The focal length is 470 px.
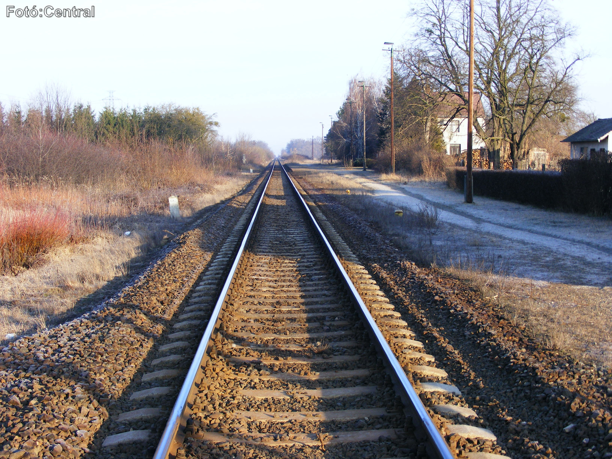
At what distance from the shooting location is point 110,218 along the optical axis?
13852mm

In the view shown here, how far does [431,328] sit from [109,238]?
346 inches

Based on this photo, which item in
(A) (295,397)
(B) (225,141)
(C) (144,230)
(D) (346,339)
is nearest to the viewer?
(A) (295,397)

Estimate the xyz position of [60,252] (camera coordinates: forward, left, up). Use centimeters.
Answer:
(980, 513, -48)

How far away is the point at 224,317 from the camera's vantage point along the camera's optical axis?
5.46m

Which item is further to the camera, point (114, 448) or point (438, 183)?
point (438, 183)

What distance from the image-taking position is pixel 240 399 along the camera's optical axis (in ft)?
12.3

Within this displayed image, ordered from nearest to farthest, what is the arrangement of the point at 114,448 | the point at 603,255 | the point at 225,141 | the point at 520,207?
the point at 114,448 < the point at 603,255 < the point at 520,207 < the point at 225,141

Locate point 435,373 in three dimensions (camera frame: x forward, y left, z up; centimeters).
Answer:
(416, -115, -128)

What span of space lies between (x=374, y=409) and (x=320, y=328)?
174 centimetres

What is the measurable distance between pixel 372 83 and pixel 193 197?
53979 mm

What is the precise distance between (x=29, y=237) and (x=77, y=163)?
427 inches

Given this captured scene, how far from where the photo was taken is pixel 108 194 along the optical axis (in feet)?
61.6

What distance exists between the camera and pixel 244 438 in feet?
10.6

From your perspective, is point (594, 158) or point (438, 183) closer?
point (594, 158)

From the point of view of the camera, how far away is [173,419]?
319cm

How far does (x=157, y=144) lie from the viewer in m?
25.2

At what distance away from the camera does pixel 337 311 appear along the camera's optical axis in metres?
5.83

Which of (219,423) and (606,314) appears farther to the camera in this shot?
(606,314)

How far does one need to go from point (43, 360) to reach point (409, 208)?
48.0 feet

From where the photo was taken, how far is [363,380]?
4.05 m

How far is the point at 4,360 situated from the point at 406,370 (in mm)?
3726

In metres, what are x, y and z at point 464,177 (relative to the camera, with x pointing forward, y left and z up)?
(22.30, -7.57, 2.47)
